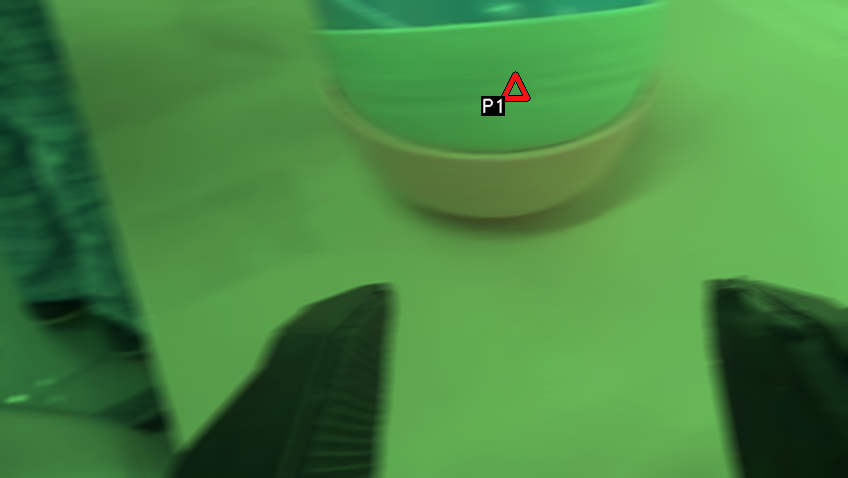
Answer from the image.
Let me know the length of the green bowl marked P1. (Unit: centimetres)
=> Best guess, 11.3 cm.
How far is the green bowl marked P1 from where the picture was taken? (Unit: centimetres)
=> Around 22.8 cm.
